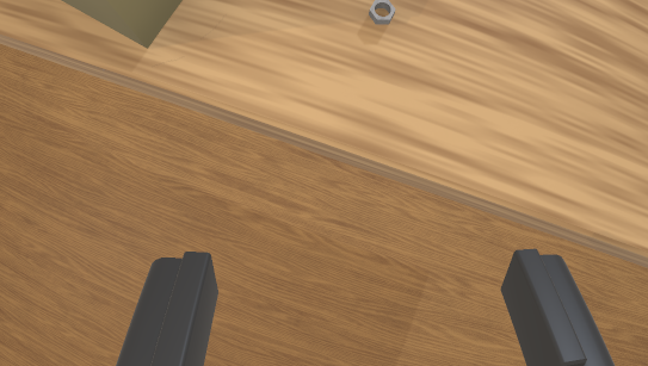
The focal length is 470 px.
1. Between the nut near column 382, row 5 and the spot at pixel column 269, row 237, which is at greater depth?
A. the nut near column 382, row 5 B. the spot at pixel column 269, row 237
B
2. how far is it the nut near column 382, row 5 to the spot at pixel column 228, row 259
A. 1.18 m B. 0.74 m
B
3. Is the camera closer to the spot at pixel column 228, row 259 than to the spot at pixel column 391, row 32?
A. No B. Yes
A
